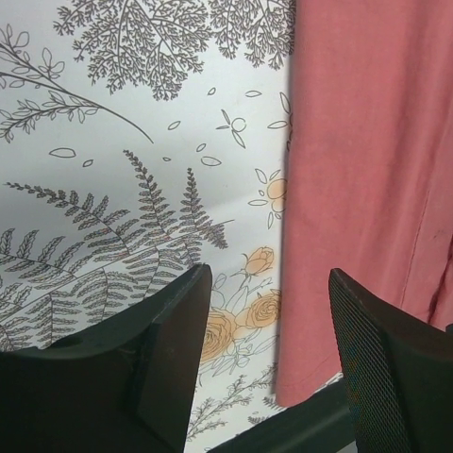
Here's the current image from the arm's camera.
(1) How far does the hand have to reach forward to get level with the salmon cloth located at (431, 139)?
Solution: 10.7 centimeters.
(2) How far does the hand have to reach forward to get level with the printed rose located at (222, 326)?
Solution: 1.6 centimeters.
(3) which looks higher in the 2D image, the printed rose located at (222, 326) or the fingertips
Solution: The fingertips.
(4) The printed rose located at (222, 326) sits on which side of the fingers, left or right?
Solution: left
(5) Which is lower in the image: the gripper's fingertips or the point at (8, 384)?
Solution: The point at (8, 384).
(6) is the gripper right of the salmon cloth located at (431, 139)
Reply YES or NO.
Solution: NO.
